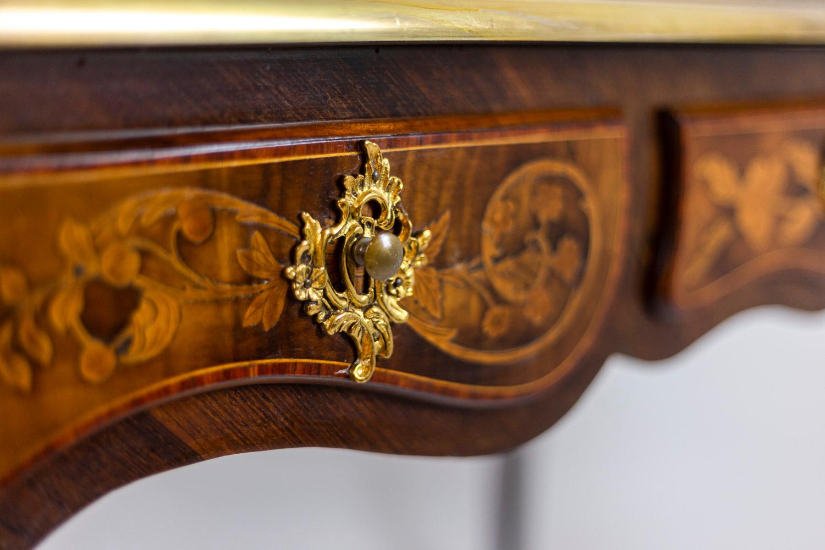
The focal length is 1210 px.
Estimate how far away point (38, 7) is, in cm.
35.3
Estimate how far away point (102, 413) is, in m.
0.38
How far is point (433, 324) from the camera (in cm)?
46.6
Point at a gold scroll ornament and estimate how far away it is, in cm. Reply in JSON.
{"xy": [355, 234], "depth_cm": 43.0}
